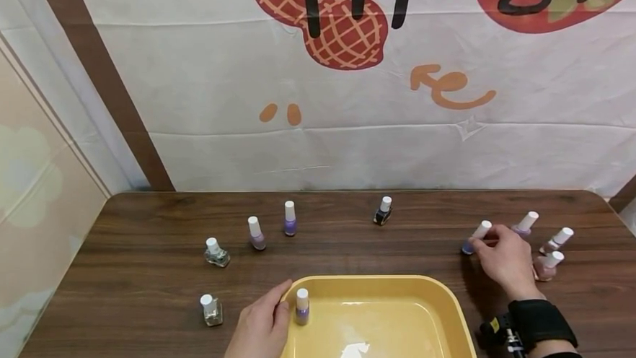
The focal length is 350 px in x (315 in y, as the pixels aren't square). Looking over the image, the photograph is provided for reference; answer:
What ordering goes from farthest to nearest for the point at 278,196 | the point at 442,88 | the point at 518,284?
1. the point at 278,196
2. the point at 442,88
3. the point at 518,284

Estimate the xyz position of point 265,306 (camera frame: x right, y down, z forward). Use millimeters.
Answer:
(-63, 171, 420)

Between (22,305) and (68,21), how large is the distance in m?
0.437

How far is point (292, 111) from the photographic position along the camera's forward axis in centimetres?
56.1

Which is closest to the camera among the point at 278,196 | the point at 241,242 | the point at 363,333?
the point at 363,333

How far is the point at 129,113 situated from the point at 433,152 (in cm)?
53.6

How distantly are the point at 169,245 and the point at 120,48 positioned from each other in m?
0.357

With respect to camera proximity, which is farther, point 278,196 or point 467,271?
point 278,196

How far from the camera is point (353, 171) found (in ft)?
2.296

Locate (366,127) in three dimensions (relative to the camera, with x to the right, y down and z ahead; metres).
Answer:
(0.085, -0.101, 0.611)

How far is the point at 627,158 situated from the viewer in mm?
656

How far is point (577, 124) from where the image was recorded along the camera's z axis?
1.990 ft

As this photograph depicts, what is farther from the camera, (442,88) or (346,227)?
(346,227)

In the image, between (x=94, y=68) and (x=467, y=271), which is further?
(x=467, y=271)

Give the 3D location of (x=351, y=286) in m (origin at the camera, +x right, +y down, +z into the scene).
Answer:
(0.053, 0.186, 0.545)

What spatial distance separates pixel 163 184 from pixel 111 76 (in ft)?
0.860

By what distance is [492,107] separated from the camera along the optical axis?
1.912 feet

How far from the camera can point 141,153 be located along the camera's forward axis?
627mm

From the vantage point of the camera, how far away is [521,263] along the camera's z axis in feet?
1.564

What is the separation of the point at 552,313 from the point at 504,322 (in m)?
0.058

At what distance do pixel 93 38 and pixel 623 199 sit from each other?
1.026 metres

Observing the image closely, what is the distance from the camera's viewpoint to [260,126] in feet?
1.872

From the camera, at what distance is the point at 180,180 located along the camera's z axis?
67.7 centimetres
